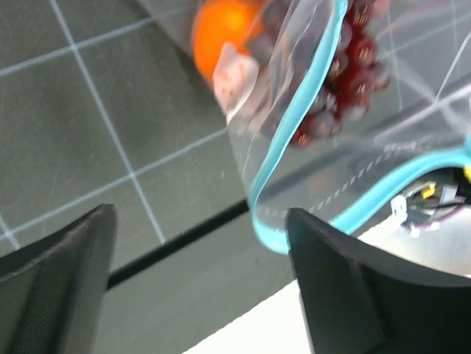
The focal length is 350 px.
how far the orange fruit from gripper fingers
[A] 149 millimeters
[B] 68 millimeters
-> [A] 149 millimeters
